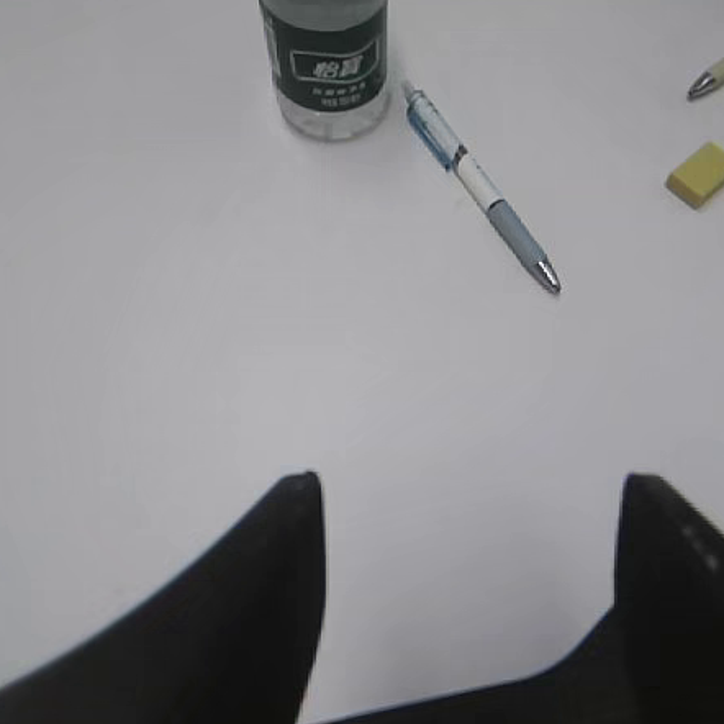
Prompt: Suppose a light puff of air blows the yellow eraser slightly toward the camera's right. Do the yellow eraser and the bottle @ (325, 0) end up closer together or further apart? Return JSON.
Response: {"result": "further apart"}

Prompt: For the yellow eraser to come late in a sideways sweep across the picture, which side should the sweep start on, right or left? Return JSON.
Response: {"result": "left"}

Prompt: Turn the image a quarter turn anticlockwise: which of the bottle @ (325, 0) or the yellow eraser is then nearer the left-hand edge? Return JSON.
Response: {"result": "the bottle"}

